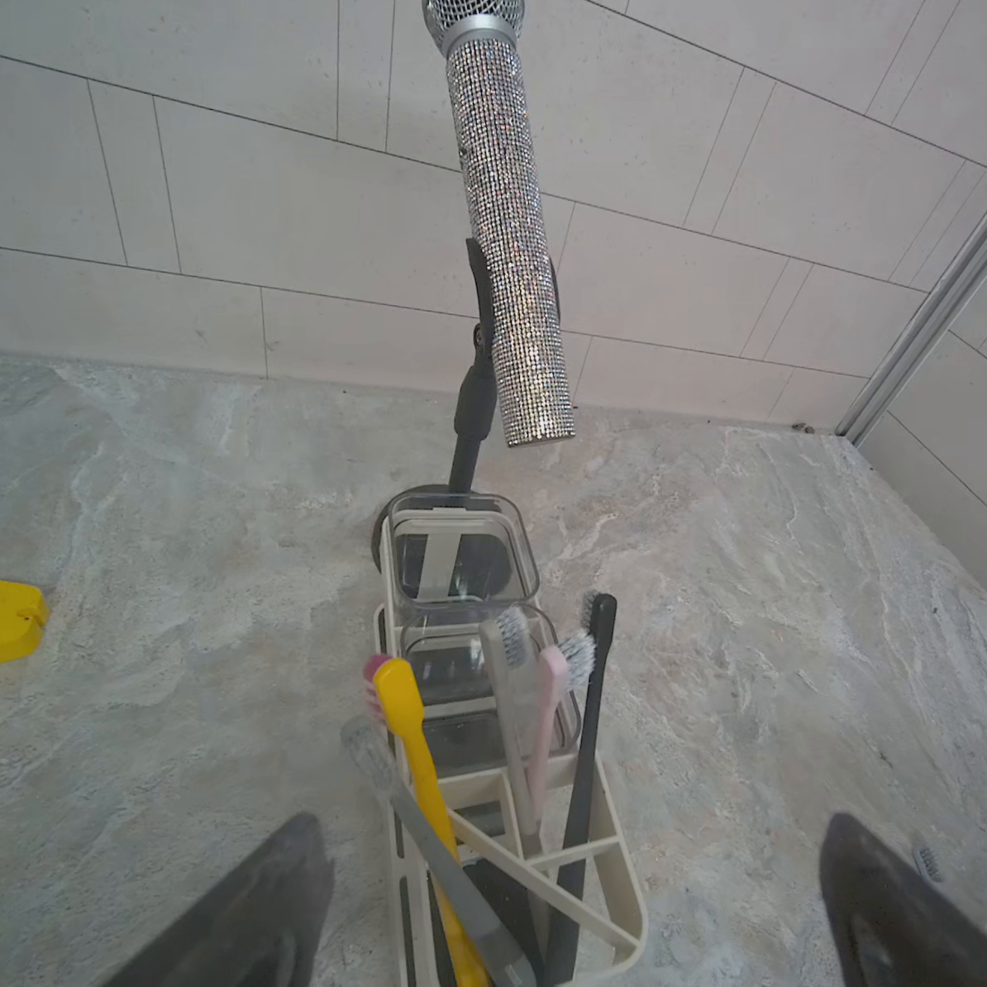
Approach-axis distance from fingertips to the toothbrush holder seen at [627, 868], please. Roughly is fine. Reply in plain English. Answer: The remaining forward travel before the fingers are even with the toothbrush holder seen at [627, 868] is 7 cm.
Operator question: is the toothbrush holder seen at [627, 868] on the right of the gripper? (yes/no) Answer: yes
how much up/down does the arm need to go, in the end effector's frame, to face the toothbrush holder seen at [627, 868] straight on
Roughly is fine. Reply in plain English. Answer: Looking through the wrist camera, the vertical separation between the gripper's forward line and the toothbrush holder seen at [627, 868] is 12 cm down.
